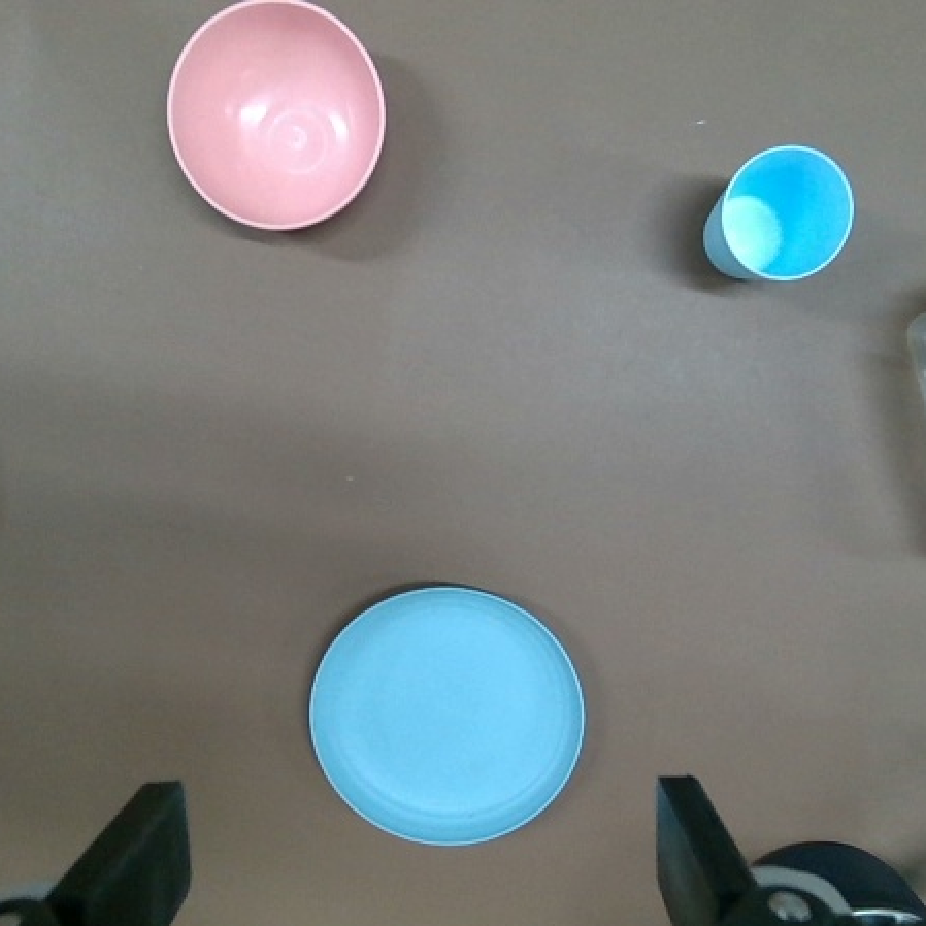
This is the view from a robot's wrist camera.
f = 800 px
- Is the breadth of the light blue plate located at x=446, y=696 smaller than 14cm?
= no
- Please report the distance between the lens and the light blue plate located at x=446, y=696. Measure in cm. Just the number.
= 60.0
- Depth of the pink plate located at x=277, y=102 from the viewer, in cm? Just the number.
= 52.5
